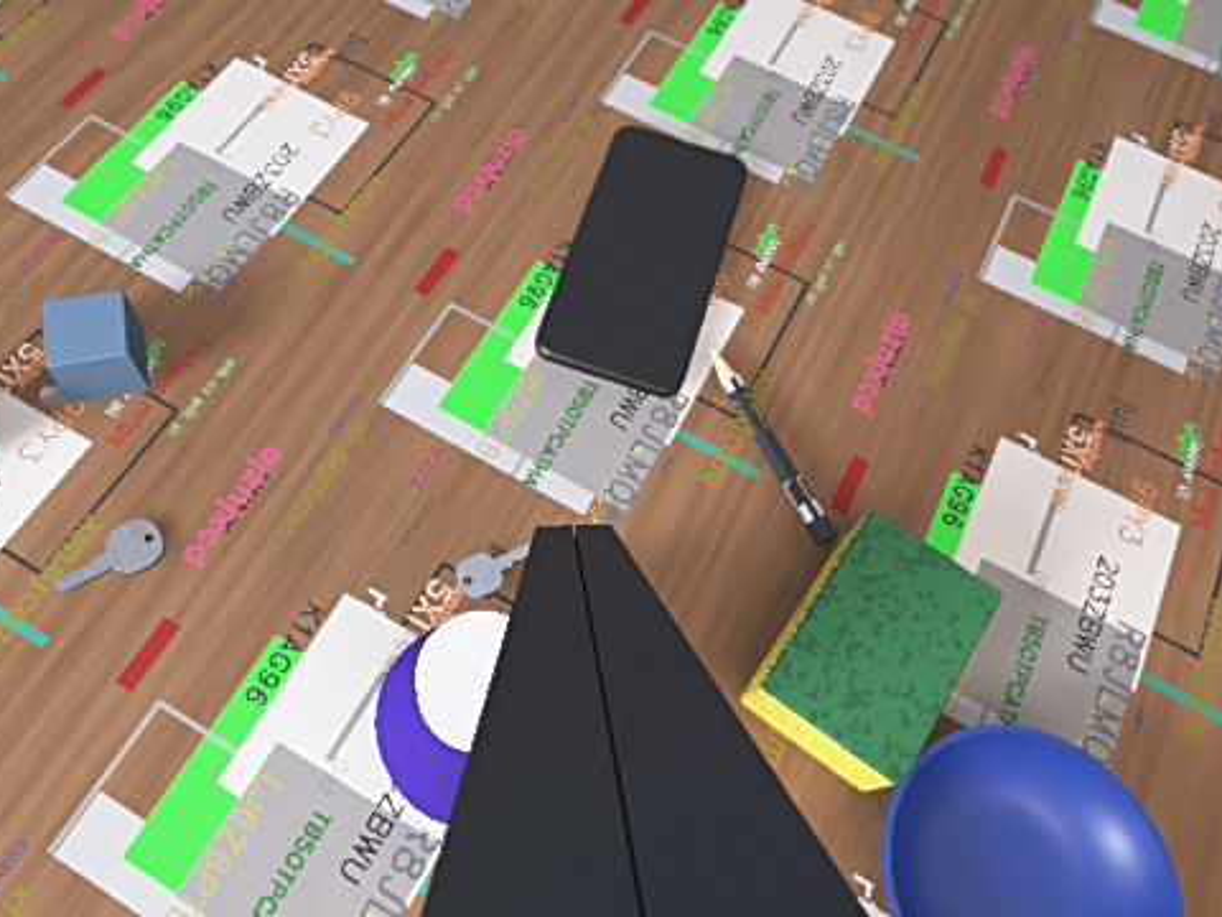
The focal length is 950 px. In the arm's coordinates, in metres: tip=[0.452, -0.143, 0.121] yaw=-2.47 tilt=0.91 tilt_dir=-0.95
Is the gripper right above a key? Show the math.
Key: pixel (487, 571)
Going straight down, the gripper lands at: (534, 656)
Gap right in the image ≈ -0.003 m
Gap up in the image ≈ 0.078 m
Image right, in the arm's axes = (cos(yaw), sin(yaw)) = (cos(-2.47), sin(-2.47)) = (-0.783, -0.622)
Image up, in the arm's axes = (-sin(yaw), cos(yaw)) = (0.622, -0.783)
Move = gap right × image right + gap up × image up = -0.003 × (-0.783, -0.622) + 0.078 × (0.622, -0.783) = (0.051, -0.059) m
Goal = tip + move = (0.452, -0.143) + (0.051, -0.059) = (0.503, -0.202) m
Distance to move = √(0.051² + (-0.059)²) = 0.078 m
Lined up (within 0.02 m)? 0.078 ≥ 0.02, so no
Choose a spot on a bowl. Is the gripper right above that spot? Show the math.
Bowl: pixel (1022, 834)
Going straight down, the gripper lands at: (534, 656)
Gap right in the image ≈ 0.208 m
Gap up in the image ≈ -0.032 m
Image right, in the arm's axes = (cos(yaw), sin(yaw)) = (cos(-2.47), sin(-2.47)) = (-0.783, -0.622)
Image up, in the arm's axes = (-sin(yaw), cos(yaw)) = (0.622, -0.783)
Move = gap right × image right + gap up × image up = 0.208 × (-0.783, -0.622) + (-0.032) × (0.622, -0.783) = (-0.183, -0.104) m
Goal = tip + move = (0.452, -0.143) + (-0.183, -0.104) = (0.269, -0.247) m
Distance to move = √((-0.183)² + (-0.104)²) = 0.210 m
Lined up (within 0.02 m)? 0.210 ≥ 0.02, so no
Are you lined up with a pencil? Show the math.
Pencil: pixel (775, 454)
Going straight down, the gripper lands at: (534, 656)
Gap right in the image ≈ 0.129 m
Gap up in the image ≈ 0.131 m
Image right, in the arm's axes = (cos(yaw), sin(yaw)) = (cos(-2.47), sin(-2.47)) = (-0.783, -0.622)
Image up, in the arm's axes = (-sin(yaw), cos(yaw)) = (0.622, -0.783)
Move = gap right × image right + gap up × image up = 0.129 × (-0.783, -0.622) + 0.131 × (0.622, -0.783) = (-0.020, -0.183) m
Goal = tip + move = (0.452, -0.143) + (-0.020, -0.183) = (0.432, -0.326) m
Distance to move = √((-0.020)² + (-0.183)²) = 0.184 m
Lined up (within 0.02 m)? 0.184 ≥ 0.02, so no
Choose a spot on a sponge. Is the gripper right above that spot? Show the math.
Sponge: pixel (874, 653)
Going straight down, the gripper lands at: (534, 656)
Gap right in the image ≈ 0.147 m
Gap up in the image ≈ 0.034 m
Image right, in the arm's axes = (cos(yaw), sin(yaw)) = (cos(-2.47), sin(-2.47)) = (-0.783, -0.622)
Image up, in the arm's axes = (-sin(yaw), cos(yaw)) = (0.622, -0.783)
Move = gap right × image right + gap up × image up = 0.147 × (-0.783, -0.622) + 0.034 × (0.622, -0.783) = (-0.094, -0.118) m
Goal = tip + move = (0.452, -0.143) + (-0.094, -0.118) = (0.358, -0.261) m
Distance to move = √((-0.094)² + (-0.118)²) = 0.151 m
Lined up (within 0.02 m)? 0.151 ≥ 0.02, so no
